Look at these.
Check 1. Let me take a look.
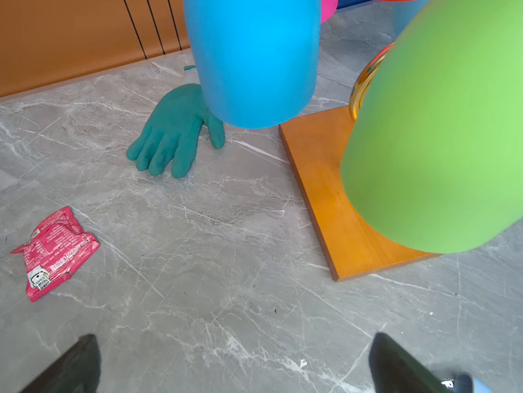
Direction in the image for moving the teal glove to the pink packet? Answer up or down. down
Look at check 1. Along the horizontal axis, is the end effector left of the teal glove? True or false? false
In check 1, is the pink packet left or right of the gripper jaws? left
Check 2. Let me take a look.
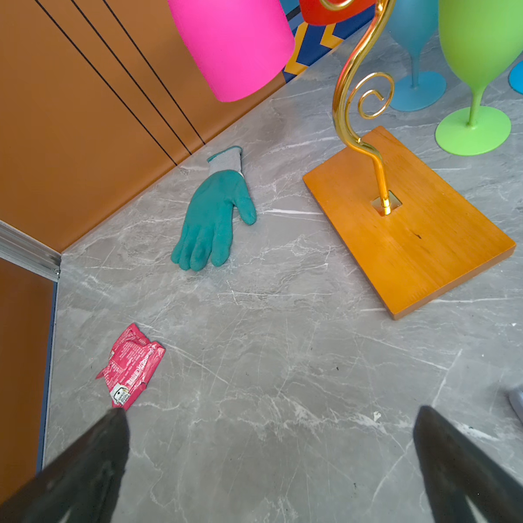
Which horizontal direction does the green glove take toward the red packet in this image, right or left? left
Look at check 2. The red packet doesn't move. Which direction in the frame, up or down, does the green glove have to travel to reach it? down
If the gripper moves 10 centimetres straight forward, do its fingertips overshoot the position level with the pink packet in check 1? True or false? false
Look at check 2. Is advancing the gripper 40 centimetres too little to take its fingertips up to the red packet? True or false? false
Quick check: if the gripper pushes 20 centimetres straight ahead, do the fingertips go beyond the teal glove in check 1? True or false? false
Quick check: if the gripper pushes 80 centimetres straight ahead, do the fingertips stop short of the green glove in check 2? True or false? false
